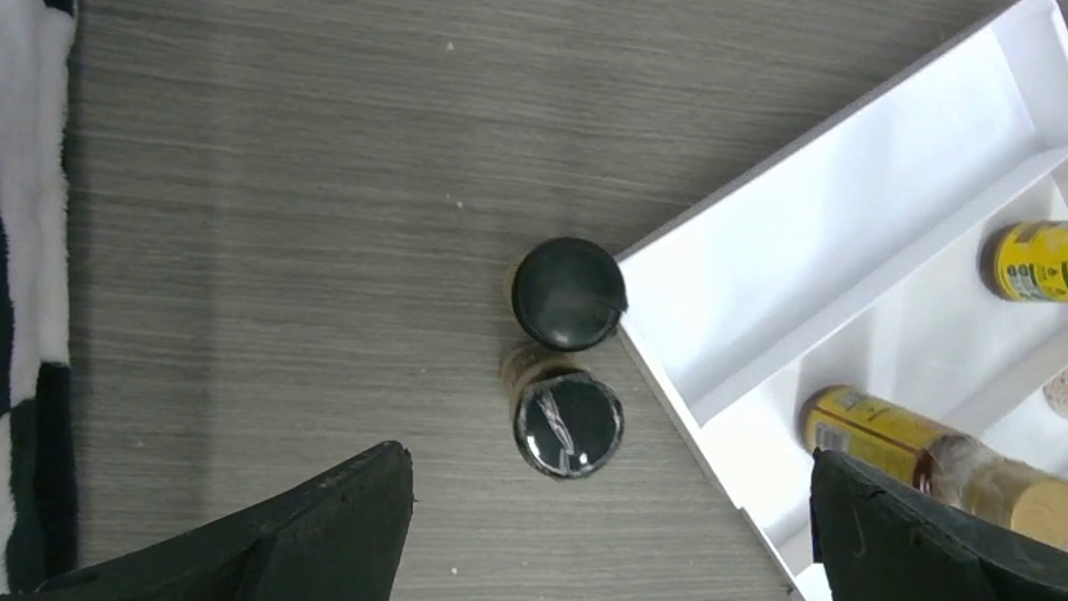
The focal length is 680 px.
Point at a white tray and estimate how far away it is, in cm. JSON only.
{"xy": [807, 288], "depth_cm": 36.5}
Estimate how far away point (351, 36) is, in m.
0.303
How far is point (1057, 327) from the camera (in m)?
0.399
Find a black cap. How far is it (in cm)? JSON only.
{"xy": [569, 285], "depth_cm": 23.6}
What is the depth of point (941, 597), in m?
0.088
